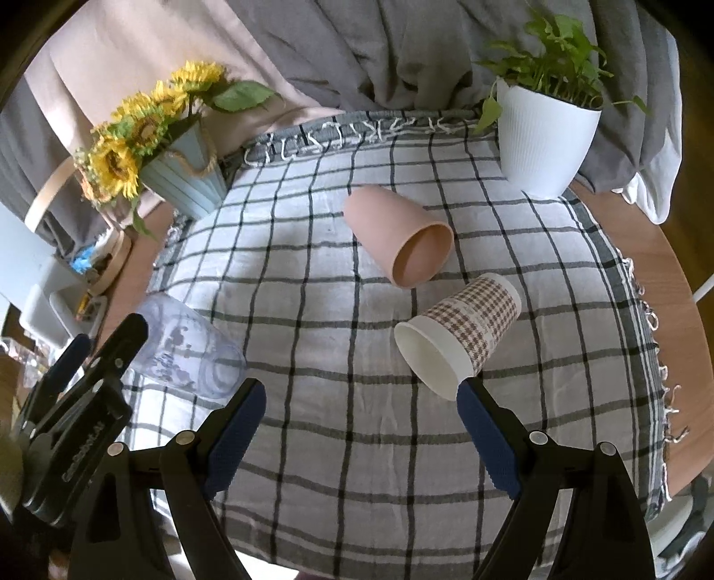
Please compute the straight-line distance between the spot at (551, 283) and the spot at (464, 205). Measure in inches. It's about 5.6 in.
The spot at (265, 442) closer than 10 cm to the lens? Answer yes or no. no
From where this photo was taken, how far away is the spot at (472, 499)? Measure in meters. The camera is 0.168 m from the spot at (472, 499).
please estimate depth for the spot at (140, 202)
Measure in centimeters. Somewhere near 51.6 cm.
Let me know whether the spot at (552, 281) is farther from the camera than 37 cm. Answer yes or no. no
